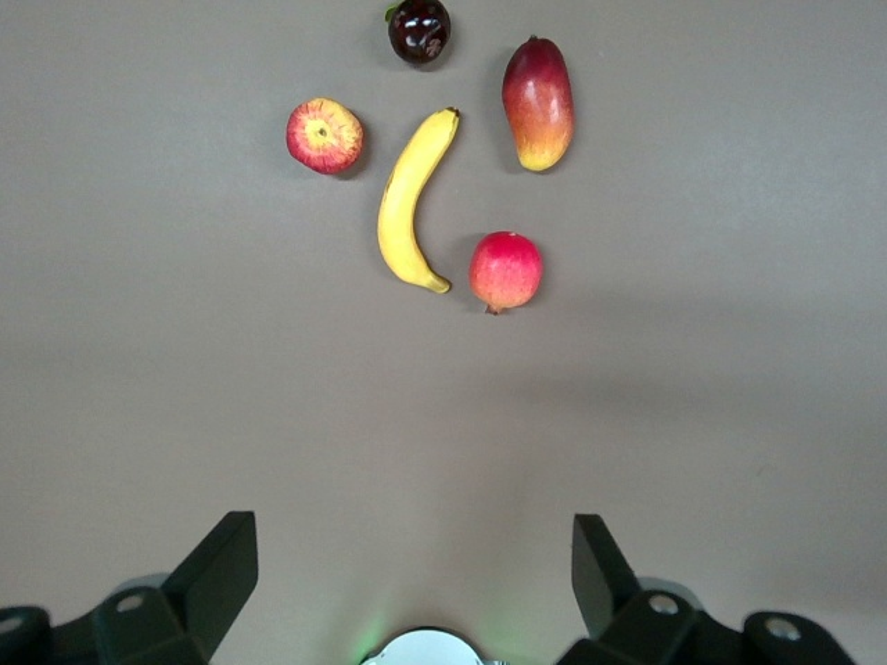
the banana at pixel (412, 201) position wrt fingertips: 2.7cm to the left, then 16.9cm up, then 41.0cm forward
